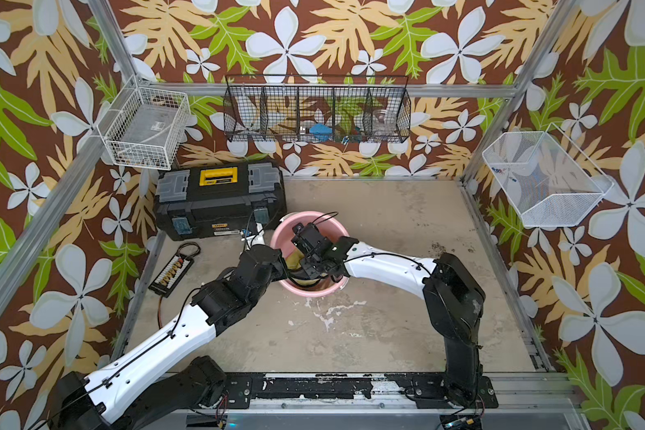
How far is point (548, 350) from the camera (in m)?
0.86
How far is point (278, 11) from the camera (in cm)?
79.4
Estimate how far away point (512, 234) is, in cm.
99.2
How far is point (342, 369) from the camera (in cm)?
80.0
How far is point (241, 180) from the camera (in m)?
0.98
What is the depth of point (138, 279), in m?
0.99
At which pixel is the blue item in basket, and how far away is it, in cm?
(320, 131), 96.2 cm
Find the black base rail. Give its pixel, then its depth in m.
(430, 389), 0.760 m
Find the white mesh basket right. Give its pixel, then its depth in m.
(549, 182), 0.829 m
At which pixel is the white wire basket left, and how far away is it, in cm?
(145, 127), 87.8 cm
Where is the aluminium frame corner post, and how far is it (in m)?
(552, 32), 0.812 m
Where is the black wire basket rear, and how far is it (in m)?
(272, 107), 0.992 m
